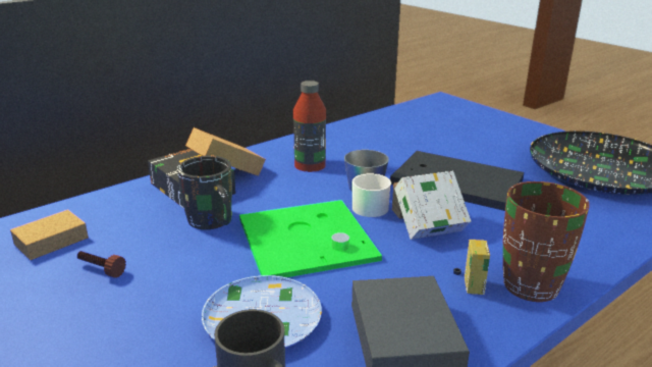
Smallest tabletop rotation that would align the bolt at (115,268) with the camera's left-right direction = 25°
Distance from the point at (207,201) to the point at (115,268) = 0.160 m
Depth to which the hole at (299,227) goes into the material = 0.004 m
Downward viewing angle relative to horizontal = 26°
